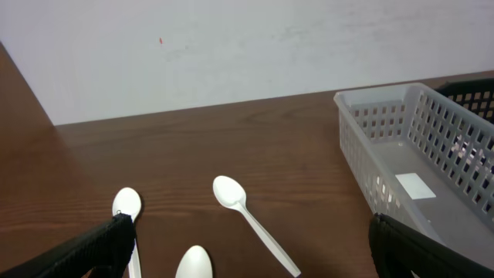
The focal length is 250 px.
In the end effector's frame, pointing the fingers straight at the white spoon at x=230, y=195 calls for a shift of 2.3 cm left and 13.9 cm down.
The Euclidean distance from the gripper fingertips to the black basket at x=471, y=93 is 41.2 cm.
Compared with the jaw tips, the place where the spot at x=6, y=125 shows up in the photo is higher.
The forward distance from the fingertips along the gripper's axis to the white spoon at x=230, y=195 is 19.3 cm.
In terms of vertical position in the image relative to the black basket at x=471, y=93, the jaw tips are further down.
